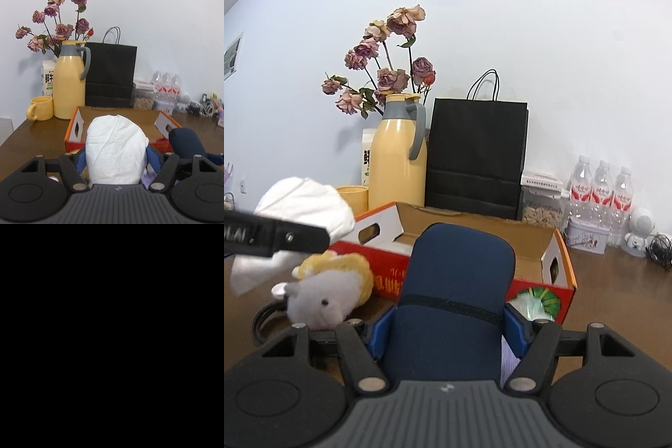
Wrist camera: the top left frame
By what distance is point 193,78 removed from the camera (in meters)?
0.75

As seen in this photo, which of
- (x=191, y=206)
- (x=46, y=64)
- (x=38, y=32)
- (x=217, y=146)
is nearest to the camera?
(x=191, y=206)

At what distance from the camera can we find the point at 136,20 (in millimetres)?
614

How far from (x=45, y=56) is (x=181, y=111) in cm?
89.6

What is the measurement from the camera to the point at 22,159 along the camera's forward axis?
0.28 metres

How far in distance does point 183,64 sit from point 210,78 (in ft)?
0.88

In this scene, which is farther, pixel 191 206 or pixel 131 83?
pixel 131 83

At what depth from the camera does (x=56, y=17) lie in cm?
57.3

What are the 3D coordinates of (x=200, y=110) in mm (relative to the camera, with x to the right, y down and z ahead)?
(591, -12, 747)

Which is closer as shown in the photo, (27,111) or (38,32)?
(27,111)

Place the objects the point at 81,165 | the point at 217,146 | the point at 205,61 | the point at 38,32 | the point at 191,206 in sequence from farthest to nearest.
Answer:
1. the point at 205,61
2. the point at 38,32
3. the point at 217,146
4. the point at 81,165
5. the point at 191,206

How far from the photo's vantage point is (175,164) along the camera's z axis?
3.17 inches

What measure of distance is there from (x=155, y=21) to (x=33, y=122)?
0.81m

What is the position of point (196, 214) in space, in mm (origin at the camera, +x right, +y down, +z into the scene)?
(33, 41, 33)

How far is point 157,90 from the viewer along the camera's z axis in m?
0.71

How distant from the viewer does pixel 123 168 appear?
0.12m

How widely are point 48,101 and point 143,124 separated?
15.56 inches

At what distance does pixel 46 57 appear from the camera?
660 millimetres

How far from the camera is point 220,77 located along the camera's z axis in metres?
0.74

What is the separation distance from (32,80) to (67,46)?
41.1 cm

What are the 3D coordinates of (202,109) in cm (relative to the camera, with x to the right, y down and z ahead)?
(60.1, -1.7, 74.7)

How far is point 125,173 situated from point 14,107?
0.94m
